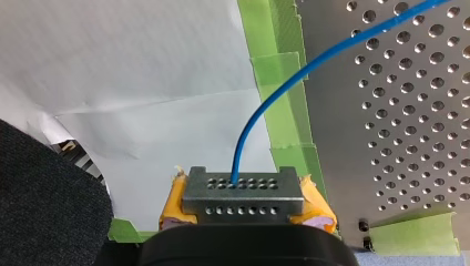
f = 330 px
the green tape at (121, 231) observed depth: 50.4cm
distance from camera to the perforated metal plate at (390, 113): 27.0cm
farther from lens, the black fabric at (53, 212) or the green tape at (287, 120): the black fabric
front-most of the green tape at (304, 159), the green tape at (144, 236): the green tape at (304, 159)
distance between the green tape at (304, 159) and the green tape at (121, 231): 32.3cm
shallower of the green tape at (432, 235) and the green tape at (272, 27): the green tape at (272, 27)
